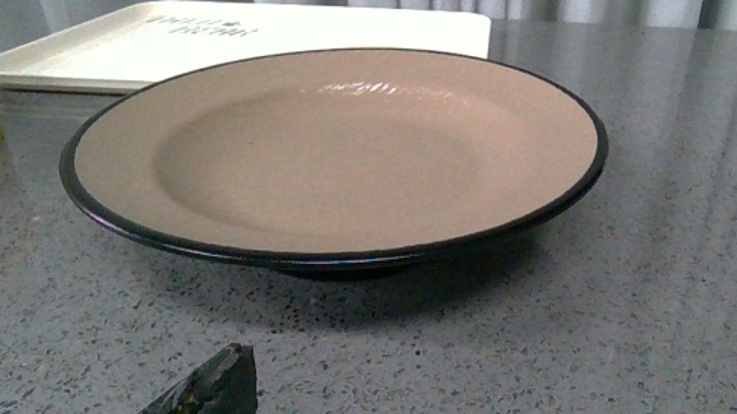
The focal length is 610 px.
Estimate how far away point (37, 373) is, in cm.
19.5
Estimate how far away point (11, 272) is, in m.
0.245
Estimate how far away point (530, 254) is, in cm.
26.1
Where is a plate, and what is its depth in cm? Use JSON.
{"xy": [349, 159], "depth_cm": 29.7}
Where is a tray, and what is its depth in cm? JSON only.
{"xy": [143, 44], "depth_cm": 56.9}
